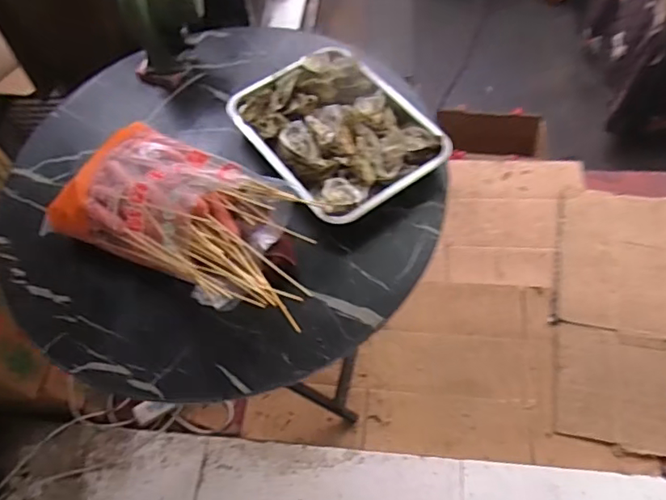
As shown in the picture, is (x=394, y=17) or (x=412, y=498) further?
(x=394, y=17)

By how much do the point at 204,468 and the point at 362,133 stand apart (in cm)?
85.1

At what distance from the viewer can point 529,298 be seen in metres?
1.521

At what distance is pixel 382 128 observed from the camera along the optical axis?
0.933 metres

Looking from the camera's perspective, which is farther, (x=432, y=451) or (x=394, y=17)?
(x=394, y=17)

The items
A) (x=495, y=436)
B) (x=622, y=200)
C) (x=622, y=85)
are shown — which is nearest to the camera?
(x=495, y=436)

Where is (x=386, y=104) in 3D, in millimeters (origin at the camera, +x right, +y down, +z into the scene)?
(95, -256, 954)

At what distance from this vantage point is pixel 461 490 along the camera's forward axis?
3.919 feet

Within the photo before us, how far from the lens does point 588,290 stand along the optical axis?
151.0 cm

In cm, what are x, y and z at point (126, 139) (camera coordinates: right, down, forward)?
(-33.4, -17.9, 88.9)

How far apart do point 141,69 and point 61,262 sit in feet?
1.356

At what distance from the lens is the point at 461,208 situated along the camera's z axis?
1642 millimetres

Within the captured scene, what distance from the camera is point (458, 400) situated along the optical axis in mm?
1422

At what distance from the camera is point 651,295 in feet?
4.900

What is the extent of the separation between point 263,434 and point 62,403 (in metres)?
0.482

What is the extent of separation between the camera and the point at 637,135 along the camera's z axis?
227.5cm

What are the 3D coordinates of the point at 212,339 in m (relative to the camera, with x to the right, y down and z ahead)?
(-0.181, 0.134, 0.818)

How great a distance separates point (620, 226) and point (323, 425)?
1061 millimetres

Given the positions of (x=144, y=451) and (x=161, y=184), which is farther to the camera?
(x=144, y=451)

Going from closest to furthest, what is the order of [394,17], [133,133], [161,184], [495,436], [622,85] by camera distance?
[161,184], [133,133], [495,436], [622,85], [394,17]

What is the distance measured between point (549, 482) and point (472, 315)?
0.462 meters

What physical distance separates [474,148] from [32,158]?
1.450 m

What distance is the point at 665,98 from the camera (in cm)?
211.7
